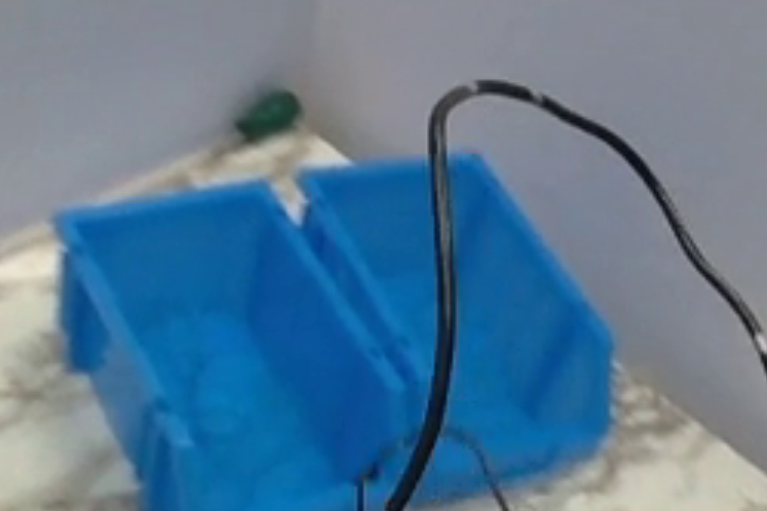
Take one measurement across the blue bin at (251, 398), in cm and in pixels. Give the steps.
True span: about 16.6 cm
Edge pixels: (109, 418), (343, 301)
Span in pixels = sqrt((343 - 109)^2 + (418 - 301)^2) = 262 px
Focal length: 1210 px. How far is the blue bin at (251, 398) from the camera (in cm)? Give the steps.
Depth = focal length * true span / span in pixels = 1210 * 16.6 / 262 = 76.7 cm
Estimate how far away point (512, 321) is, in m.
0.899
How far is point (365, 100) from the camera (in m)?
1.044
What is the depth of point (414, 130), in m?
1.025
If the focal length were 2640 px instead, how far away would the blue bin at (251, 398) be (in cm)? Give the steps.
Depth = focal length * true span / span in pixels = 2640 * 16.6 / 262 = 167.3 cm
